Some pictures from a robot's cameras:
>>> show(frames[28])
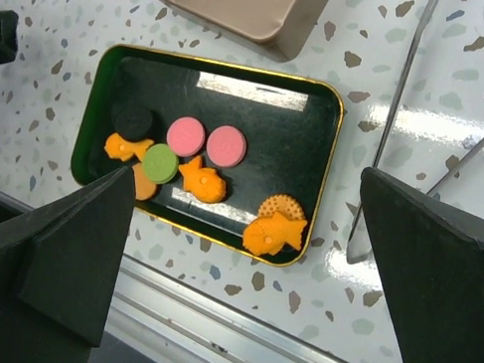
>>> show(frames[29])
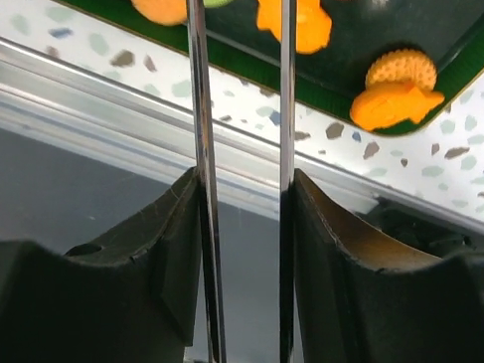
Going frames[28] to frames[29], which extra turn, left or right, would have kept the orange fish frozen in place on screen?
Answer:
right
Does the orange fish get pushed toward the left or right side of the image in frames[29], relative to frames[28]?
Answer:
right
